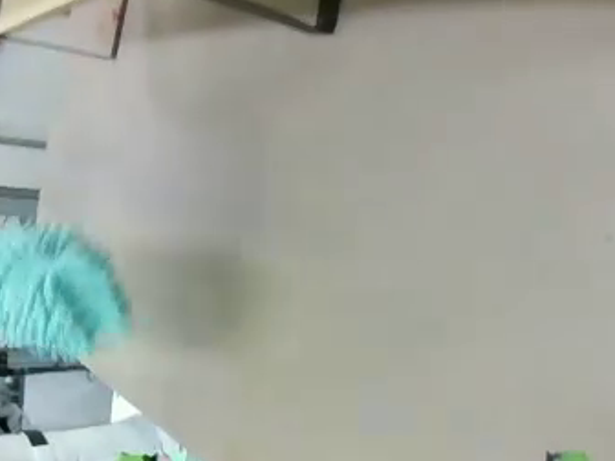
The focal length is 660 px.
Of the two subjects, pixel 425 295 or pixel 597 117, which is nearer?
pixel 597 117

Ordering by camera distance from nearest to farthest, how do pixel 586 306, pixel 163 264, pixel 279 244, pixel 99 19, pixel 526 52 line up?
pixel 586 306
pixel 526 52
pixel 279 244
pixel 163 264
pixel 99 19

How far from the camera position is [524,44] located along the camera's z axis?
1.228 ft

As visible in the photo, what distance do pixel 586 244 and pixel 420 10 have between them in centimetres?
20.3

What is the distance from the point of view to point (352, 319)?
0.462 m

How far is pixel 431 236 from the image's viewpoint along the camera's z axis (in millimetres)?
417

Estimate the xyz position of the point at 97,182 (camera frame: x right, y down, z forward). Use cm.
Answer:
(-26.5, -6.5, 81.2)

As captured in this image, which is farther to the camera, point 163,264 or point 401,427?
point 163,264

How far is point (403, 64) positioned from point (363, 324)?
182mm

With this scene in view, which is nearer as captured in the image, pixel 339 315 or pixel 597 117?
pixel 597 117

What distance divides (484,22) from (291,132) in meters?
0.188

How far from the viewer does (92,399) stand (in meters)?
2.295

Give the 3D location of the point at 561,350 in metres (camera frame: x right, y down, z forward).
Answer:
(0.139, 0.064, 0.341)

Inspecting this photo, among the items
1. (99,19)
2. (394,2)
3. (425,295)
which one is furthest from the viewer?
(99,19)

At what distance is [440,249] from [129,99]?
0.490 metres

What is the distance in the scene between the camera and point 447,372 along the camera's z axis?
15.65 inches

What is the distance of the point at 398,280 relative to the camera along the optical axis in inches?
17.11

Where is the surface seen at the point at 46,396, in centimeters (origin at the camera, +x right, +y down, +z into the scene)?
(-93.0, 56.8, 217.4)

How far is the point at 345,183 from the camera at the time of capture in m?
0.480

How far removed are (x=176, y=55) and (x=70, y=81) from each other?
0.321m

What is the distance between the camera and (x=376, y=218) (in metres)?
0.455

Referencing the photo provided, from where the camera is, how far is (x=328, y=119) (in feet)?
1.638

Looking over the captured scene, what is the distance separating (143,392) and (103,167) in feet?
0.953
